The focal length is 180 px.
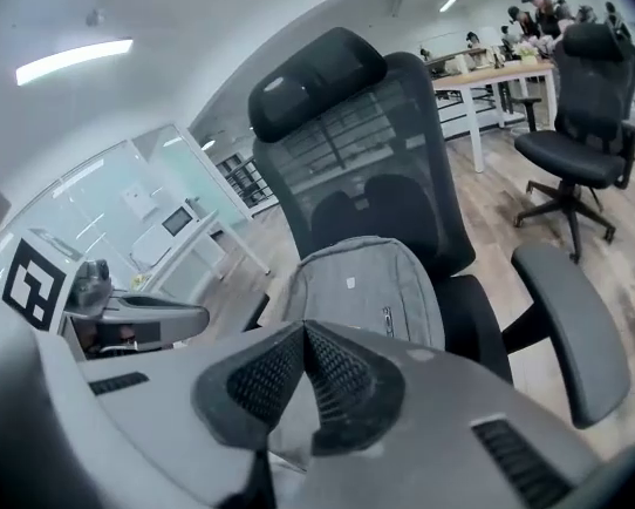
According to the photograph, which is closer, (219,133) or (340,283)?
(340,283)

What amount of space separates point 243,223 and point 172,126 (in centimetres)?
243.7

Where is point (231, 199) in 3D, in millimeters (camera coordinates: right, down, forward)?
(-1731, -1087, 3221)

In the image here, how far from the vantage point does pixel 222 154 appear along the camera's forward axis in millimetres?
4798

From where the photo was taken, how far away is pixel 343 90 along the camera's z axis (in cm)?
30.7

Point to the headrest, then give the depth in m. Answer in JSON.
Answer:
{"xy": [316, 86], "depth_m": 0.307}

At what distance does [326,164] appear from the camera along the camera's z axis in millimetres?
429

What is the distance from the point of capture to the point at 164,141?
83.56 inches

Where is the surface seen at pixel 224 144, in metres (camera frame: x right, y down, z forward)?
(-3.047, -3.597, 4.749)

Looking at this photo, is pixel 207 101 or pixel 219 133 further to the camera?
pixel 219 133

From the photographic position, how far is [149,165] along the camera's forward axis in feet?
6.30

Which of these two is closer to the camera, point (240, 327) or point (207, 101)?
point (240, 327)

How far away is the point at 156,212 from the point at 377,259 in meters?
3.09

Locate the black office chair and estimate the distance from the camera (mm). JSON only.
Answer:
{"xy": [380, 137], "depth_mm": 351}

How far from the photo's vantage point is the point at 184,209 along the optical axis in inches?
58.95

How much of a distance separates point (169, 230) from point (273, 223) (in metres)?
1.60

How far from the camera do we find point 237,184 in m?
3.71

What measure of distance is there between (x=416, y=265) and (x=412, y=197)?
17.9cm

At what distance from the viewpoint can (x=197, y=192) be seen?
297.2 cm
